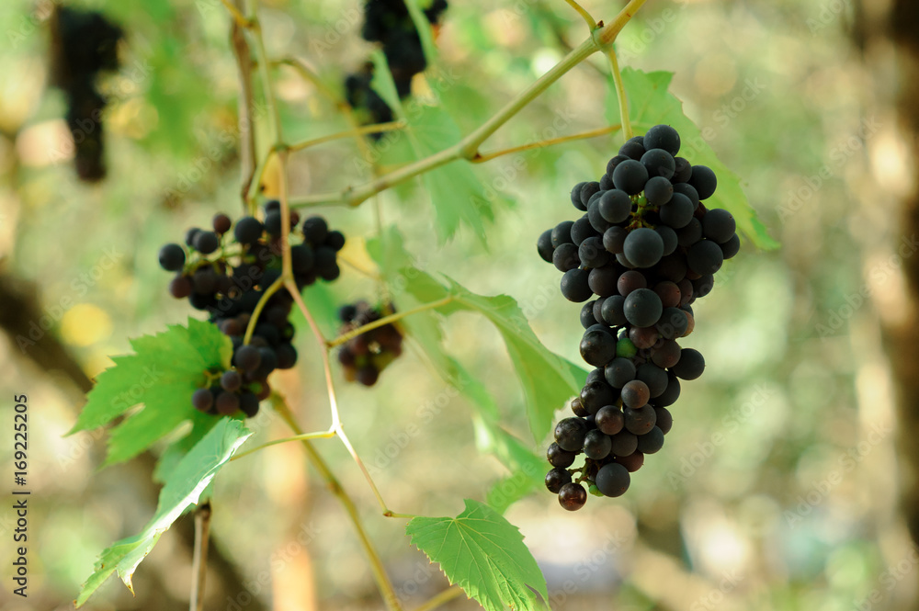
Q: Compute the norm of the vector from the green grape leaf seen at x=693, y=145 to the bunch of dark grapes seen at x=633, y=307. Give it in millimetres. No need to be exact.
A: 104 mm
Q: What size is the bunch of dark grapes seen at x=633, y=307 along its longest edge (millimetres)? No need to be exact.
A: 133 mm
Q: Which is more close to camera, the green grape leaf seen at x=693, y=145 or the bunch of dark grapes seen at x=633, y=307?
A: the bunch of dark grapes
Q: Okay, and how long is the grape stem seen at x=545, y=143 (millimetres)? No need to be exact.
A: 62 mm
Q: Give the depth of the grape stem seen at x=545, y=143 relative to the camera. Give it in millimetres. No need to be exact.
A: 337 mm
